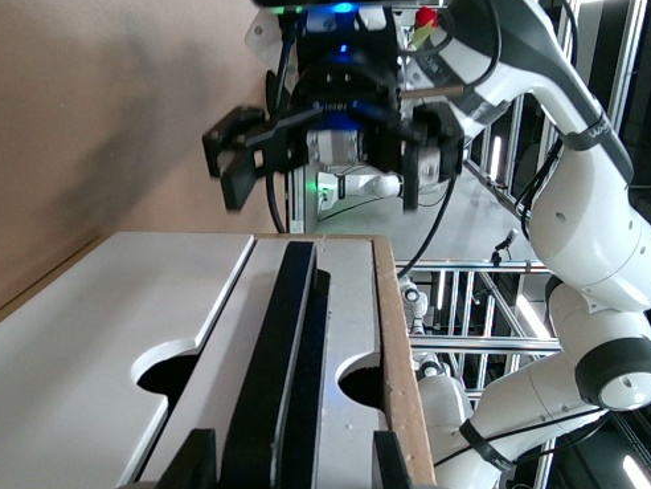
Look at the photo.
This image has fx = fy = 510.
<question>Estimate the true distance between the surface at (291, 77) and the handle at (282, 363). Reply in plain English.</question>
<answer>Between the surface at (291, 77) and the handle at (282, 363), the distance is 25.9cm.</answer>
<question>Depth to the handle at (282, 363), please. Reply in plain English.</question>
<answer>The handle at (282, 363) is at a depth of 17.6cm.</answer>
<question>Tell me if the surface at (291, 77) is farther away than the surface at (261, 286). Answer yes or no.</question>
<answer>Yes.</answer>
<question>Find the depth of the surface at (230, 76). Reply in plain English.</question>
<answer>The surface at (230, 76) has a depth from the camera of 77.9cm.</answer>
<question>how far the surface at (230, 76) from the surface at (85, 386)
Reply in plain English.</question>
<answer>Taking depth into account, the surface at (230, 76) and the surface at (85, 386) are 65.4cm apart.</answer>
